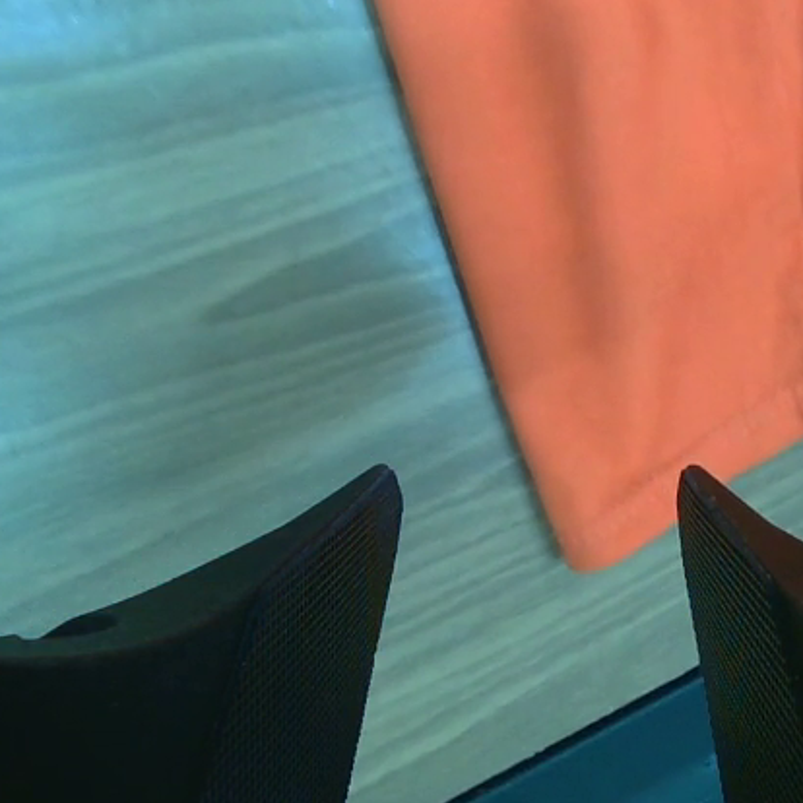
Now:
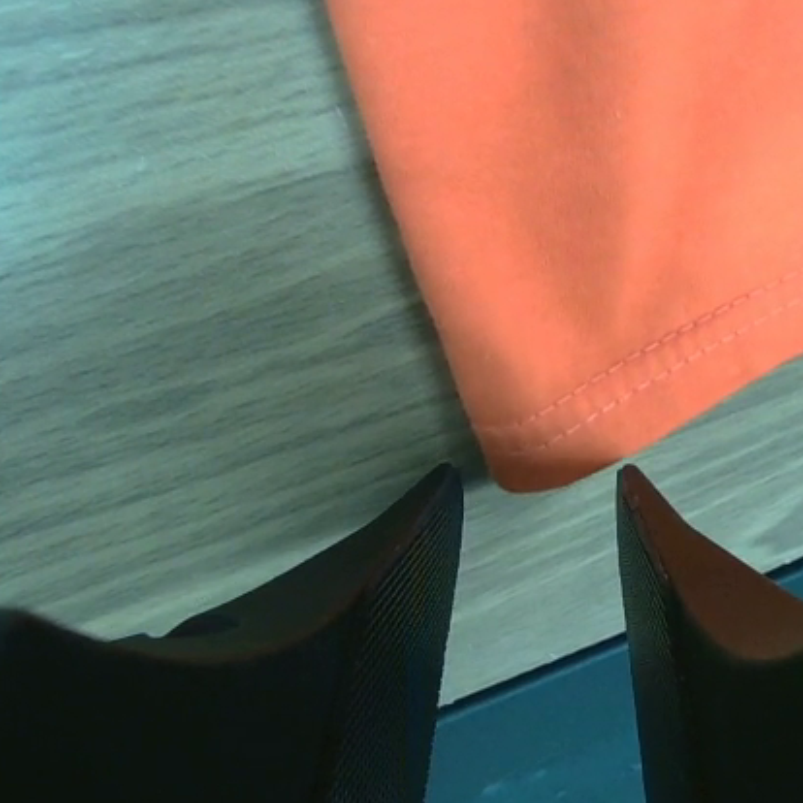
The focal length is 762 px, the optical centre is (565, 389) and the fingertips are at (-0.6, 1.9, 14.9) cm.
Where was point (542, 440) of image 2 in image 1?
[595, 535]
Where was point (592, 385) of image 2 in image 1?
[622, 498]
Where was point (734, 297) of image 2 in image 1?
[698, 438]
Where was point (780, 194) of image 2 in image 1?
[716, 376]
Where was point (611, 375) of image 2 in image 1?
[633, 492]
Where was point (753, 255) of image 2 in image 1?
[705, 411]
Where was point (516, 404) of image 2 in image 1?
[578, 513]
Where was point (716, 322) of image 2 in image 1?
[690, 454]
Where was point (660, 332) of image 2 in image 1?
[657, 463]
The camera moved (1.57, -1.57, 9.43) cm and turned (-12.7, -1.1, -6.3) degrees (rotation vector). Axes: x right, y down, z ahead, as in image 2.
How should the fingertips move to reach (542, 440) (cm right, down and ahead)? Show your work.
In image 1: (595, 535)
Lens distortion: small
Without the rotation = (595, 535) rotated by (12.7, 1.1, 6.3) degrees = (602, 368)
Parallax in y = 368 - 440 = -72 px
Pixels from centre = 368 - 389 = -21 px
Depth = (focal length * move down - pixels from centre * move ahead) / parallax = (762 * (-1.57) - (-21) * 9.43) / (-72) = (-1196.34 - (-198.03)) / (-72) = -998.31 / (-72) = 13.9 cm
Right of the camera = (x - centre x) * depth / focal length = (542 - 565) * 13.9 / 762 = -0.4 cm
Down from the camera = (y - centre y) * depth / focal length = (440 - 389) * 13.9 / 762 = 0.9 cm
Offset = (right, down, depth) - fingertips = (-0.4, 0.9, 13.9) - (-0.6, 1.9, 14.9) = (0.2, -1.0, -1.0) cm
Between the fingers? maybe
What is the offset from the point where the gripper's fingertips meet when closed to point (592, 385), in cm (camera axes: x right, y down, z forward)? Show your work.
In image 1: (622, 498)
Lens distortion: small
Without the rotation = (622, 498) rotated by (12.7, 1.1, 6.3) degrees = (633, 335)
Parallax in y = 335 - 385 = -50 px
Pixels from centre = 335 - 389 = -54 px
Depth = (focal length * move down - pixels from centre * move ahead) / parallax = (762 * (-1.57) - (-54) * 9.43) / (-50) = (-1196.34 - (-509.22)) / (-50) = -687.12 / (-50) = 13.7 cm
Right of the camera = (x - centre x) * depth / focal length = (592 - 565) * 13.7 / 762 = 0.5 cm
Down from the camera = (y - centre y) * depth / focal length = (385 - 389) * 13.7 / 762 = -0.1 cm
Offset = (right, down, depth) - fingertips = (0.5, -0.1, 13.7) - (-0.6, 1.9, 14.9) = (1.1, -2.0, -1.2) cm
Between the fingers? no
